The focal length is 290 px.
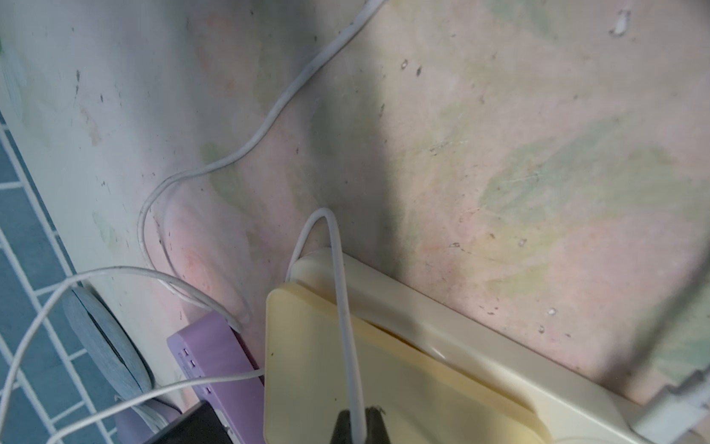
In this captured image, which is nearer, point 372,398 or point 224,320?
point 372,398

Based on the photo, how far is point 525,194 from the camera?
0.326ft

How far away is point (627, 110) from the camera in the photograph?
0.270ft

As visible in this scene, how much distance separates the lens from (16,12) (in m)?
0.25

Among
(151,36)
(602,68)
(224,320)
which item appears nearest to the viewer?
(602,68)

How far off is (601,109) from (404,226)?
7.1 centimetres

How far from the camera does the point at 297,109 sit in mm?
139

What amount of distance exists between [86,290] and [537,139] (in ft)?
1.62

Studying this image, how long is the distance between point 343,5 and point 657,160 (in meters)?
0.11

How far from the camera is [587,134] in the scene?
0.288 ft

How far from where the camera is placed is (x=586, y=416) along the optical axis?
9.0 cm

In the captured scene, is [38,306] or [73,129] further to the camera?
[38,306]

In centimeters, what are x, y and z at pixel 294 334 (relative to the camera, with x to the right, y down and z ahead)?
(-2.8, 4.9, 12.8)

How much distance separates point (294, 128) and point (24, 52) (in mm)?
300

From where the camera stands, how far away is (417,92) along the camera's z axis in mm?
109

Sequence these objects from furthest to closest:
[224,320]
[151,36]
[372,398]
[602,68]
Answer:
[224,320]
[151,36]
[372,398]
[602,68]

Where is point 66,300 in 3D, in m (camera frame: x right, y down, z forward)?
(-0.368, 0.094, 0.363)

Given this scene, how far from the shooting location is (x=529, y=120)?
0.309ft

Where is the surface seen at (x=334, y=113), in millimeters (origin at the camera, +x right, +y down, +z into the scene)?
(-9, -43, 129)

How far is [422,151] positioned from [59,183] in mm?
398

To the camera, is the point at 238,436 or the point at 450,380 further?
the point at 238,436

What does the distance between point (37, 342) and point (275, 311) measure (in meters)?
0.44

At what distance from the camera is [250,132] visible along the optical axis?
15.7 centimetres
